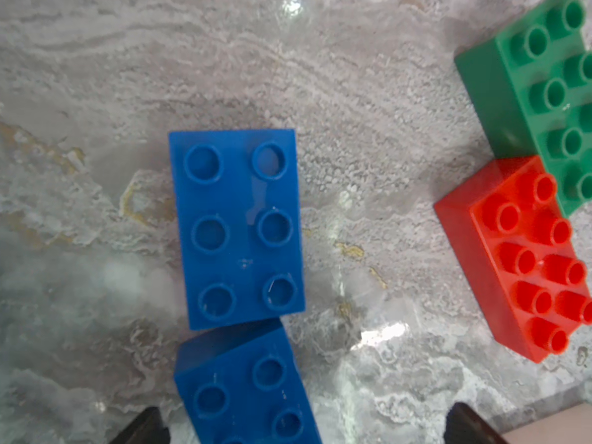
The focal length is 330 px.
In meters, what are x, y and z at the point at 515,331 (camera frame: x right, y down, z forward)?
(0.080, 0.037, 0.118)

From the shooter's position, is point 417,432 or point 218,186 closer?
point 218,186

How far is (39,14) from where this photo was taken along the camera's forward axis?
0.090 meters

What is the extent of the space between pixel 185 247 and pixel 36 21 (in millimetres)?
68

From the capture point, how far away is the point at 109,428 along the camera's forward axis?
0.339 feet

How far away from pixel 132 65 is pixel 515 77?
0.115 m

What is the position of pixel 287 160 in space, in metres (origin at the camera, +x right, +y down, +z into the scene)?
(-0.002, -0.014, 0.085)

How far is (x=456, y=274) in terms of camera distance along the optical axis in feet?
0.419

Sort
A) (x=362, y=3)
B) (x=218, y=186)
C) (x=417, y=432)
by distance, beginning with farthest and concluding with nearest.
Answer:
(x=417, y=432), (x=362, y=3), (x=218, y=186)

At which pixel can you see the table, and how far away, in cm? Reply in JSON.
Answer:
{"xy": [14, 93], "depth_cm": 9.1}

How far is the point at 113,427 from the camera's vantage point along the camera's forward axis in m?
0.104

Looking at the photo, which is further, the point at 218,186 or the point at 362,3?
the point at 362,3

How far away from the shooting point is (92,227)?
0.097 m

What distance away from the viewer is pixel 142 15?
0.314ft

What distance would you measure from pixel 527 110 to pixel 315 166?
0.070 m

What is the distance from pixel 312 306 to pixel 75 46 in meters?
0.099

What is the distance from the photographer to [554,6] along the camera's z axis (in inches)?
4.12

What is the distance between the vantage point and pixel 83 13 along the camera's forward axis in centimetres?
9.2
